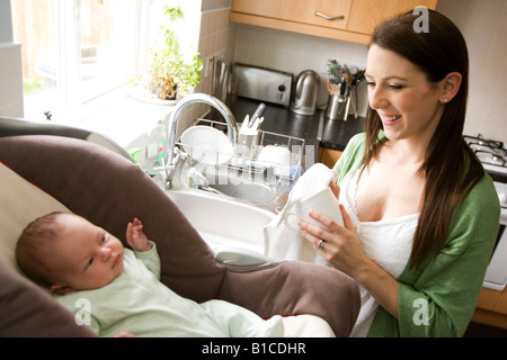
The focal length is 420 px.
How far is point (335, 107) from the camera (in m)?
2.748
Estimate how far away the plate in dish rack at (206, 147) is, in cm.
163.0
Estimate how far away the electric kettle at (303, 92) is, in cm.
278.7
